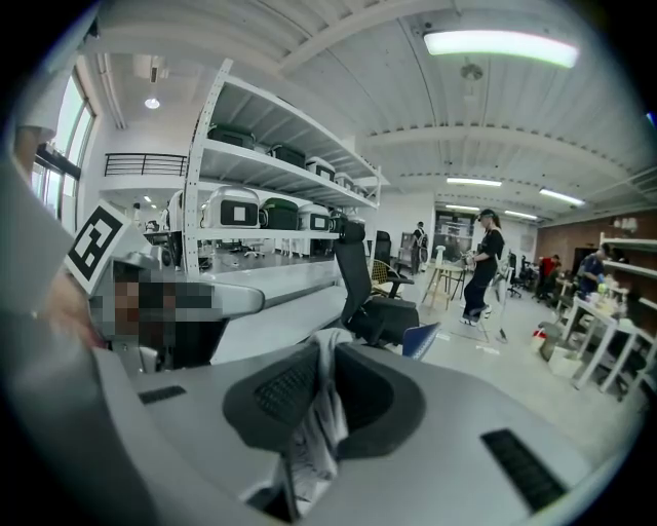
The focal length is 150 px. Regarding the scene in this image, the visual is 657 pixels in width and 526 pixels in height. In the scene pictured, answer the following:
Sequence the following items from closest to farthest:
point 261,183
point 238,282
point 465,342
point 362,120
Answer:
1. point 238,282
2. point 261,183
3. point 465,342
4. point 362,120

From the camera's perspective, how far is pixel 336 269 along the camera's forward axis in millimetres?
1718

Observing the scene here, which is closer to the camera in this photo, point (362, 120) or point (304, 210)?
point (304, 210)

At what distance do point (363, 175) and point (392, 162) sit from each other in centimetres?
205.4

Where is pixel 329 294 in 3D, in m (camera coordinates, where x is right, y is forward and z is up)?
(-0.020, 2.135, -0.424)

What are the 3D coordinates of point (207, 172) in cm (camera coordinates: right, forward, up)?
(-82.8, 79.5, 62.1)

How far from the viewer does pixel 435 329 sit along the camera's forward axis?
32.9 centimetres

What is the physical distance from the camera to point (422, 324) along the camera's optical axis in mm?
1768

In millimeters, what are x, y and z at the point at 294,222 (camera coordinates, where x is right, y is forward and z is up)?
(-283, 1170, 324)

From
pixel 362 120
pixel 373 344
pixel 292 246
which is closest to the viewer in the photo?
pixel 373 344

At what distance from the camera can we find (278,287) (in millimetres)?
1010

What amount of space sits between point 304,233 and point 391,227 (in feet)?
15.75

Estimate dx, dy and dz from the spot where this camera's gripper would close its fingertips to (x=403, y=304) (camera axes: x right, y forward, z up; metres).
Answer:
(0.394, 0.652, -0.161)

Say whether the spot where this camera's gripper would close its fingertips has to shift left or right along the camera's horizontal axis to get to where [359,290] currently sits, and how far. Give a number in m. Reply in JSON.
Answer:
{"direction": "right", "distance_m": 0.226}

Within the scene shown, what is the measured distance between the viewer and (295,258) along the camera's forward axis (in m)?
4.19

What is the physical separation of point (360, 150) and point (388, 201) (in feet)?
10.51

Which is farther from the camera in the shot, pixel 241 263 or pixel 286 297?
pixel 241 263

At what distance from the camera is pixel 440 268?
1930 millimetres

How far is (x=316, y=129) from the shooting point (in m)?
0.97

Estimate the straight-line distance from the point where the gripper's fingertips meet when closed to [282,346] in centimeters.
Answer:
119.0

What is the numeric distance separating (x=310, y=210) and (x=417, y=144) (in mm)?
2736

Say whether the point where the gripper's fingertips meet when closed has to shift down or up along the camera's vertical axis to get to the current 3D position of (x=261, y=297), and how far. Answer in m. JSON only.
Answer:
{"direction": "up", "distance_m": 0.021}

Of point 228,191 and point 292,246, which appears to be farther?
point 292,246

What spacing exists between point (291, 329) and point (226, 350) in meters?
0.56

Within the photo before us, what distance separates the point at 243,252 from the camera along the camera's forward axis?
171.23 inches

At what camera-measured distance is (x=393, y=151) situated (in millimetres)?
2682

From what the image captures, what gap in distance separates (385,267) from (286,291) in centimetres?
141.6
